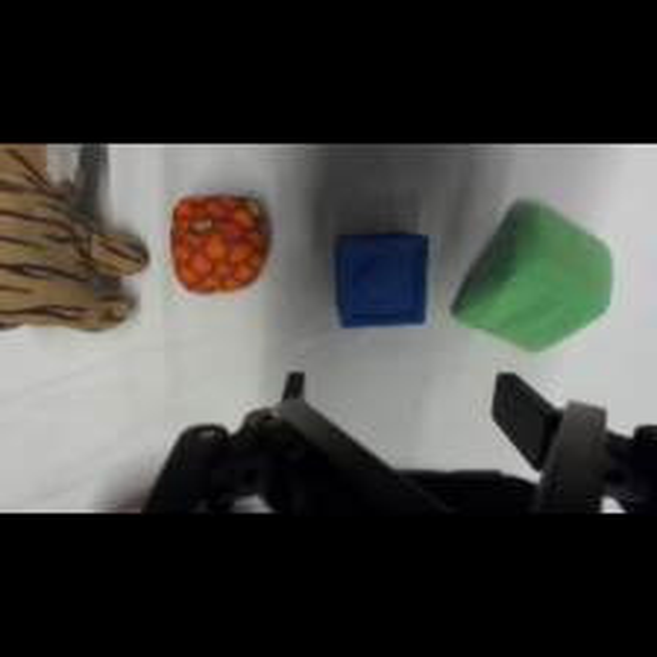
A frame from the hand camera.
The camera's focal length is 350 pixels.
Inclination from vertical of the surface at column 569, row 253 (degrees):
49
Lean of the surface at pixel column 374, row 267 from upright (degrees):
86
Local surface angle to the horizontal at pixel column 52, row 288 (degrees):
53
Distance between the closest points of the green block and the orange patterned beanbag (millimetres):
145
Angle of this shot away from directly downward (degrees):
15
